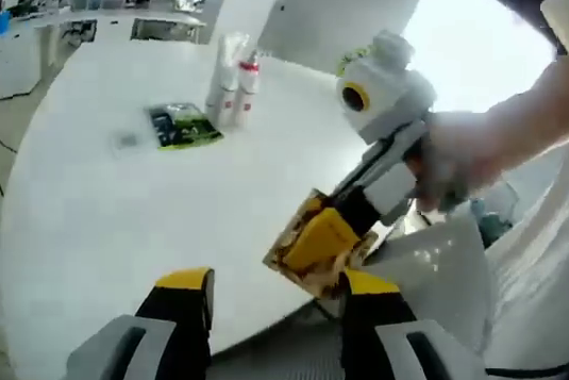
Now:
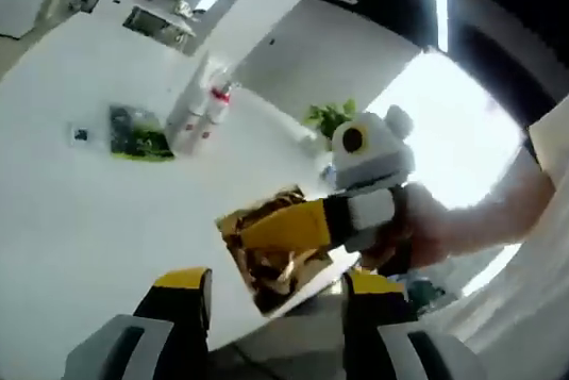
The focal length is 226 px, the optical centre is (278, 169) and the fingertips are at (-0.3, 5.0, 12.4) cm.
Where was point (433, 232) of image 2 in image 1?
[482, 153]
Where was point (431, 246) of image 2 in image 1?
[485, 166]
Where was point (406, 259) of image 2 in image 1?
[461, 190]
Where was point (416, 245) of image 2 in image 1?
[467, 172]
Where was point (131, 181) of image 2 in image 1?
[185, 169]
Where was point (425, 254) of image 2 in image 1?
[483, 175]
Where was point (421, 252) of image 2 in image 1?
[477, 175]
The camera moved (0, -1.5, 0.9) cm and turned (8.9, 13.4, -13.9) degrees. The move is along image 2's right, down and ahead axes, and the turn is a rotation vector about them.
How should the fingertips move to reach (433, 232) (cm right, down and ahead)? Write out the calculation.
Match in image 1: (482, 153)
Lens distortion: too large to triangulate
Estimated depth ≈ 16.6 cm
Right of the camera ≈ 14.3 cm
Down from the camera ≈ 5.8 cm
From the fingertips = (right, down, depth) - fingertips = (14.3, 5.8, 16.6) - (-0.3, 5.0, 12.4) = (14.6, 0.8, 4.2) cm
Between the fingers? no
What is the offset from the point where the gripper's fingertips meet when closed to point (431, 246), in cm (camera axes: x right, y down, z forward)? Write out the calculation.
Match in image 1: (485, 166)
Lens distortion: too large to triangulate
Estimated depth ≈ 16.8 cm
Right of the camera ≈ 14.4 cm
Down from the camera ≈ 7.3 cm
From the fingertips = (right, down, depth) - fingertips = (14.4, 7.3, 16.8) - (-0.3, 5.0, 12.4) = (14.7, 2.3, 4.4) cm
Between the fingers? no
